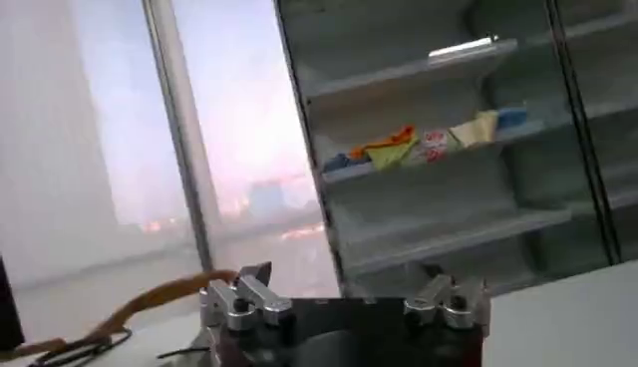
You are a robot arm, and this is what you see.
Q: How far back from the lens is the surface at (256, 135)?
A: The depth is 1.84 m.
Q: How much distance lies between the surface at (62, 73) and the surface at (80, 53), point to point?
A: About 0.15 m apart.
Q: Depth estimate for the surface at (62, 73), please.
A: The camera is 1.84 m from the surface at (62, 73).
